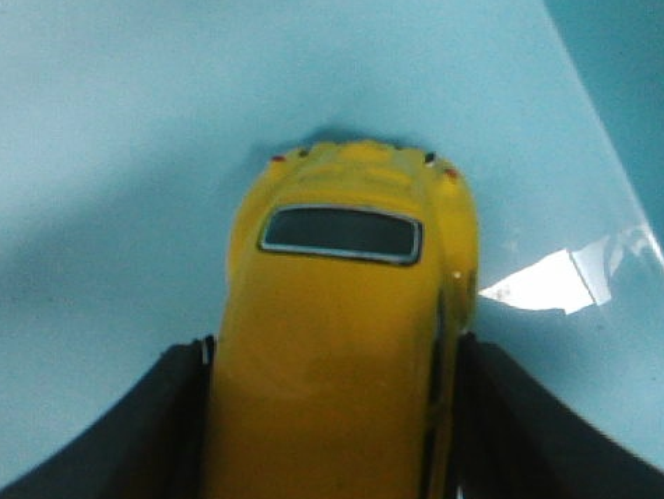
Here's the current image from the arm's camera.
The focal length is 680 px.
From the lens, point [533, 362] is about 155 millimeters away.
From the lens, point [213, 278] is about 155 millimeters away.
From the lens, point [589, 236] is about 152 millimeters away.
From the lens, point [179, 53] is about 150 millimeters away.
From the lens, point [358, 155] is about 128 millimeters away.
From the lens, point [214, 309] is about 156 millimeters away.
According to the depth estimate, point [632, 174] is 147 millimeters from the camera.
